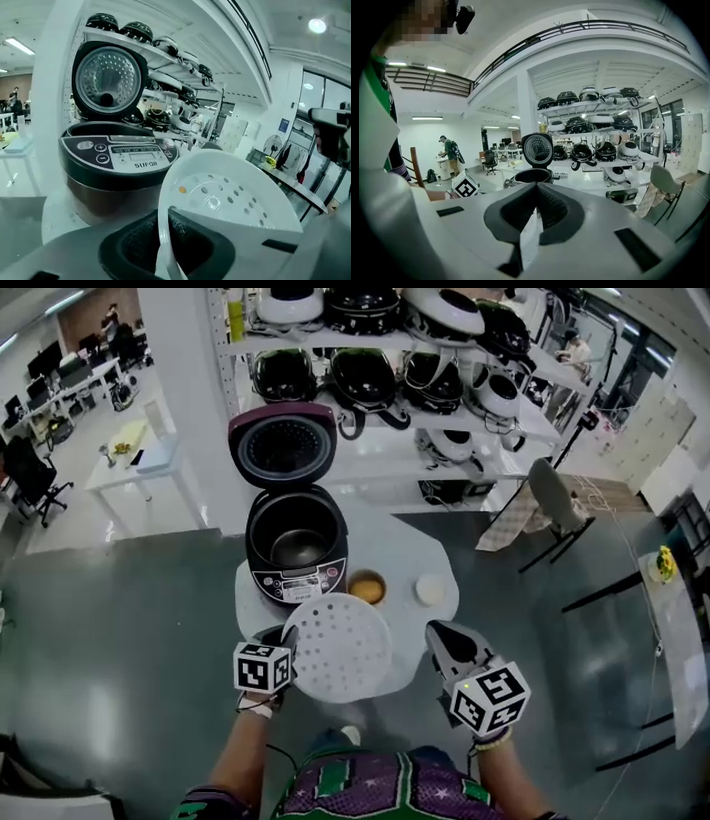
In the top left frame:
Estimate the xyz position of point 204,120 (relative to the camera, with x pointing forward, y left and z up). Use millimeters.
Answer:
(4338, -1124, 792)

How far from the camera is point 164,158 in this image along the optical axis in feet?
0.594

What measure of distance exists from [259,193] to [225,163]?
89 millimetres

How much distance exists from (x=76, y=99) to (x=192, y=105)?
52.01 inches

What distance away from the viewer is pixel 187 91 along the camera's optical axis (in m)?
1.415

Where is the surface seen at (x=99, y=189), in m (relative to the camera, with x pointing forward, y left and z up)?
(0.109, 0.093, -0.059)

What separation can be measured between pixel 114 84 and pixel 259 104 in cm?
530.7

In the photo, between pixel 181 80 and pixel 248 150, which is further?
pixel 248 150

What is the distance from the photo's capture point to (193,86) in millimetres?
2114

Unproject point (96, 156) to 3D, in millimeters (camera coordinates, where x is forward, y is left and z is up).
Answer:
(118, 100, -19)

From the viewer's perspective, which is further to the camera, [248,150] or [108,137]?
[248,150]

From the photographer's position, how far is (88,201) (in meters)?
0.115

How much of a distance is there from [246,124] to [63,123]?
519.9 centimetres

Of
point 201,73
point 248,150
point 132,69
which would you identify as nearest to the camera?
point 132,69

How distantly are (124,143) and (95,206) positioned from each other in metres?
0.107

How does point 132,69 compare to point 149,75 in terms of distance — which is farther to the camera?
point 149,75

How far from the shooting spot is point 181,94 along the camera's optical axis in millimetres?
1372

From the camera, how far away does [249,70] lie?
2.149 m

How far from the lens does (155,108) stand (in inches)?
54.58

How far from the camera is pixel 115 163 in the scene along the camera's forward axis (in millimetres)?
125

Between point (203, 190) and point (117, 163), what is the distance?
0.123 m

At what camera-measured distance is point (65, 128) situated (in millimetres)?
674

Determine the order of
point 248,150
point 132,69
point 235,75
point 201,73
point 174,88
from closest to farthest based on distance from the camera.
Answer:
point 132,69 < point 174,88 < point 201,73 < point 235,75 < point 248,150
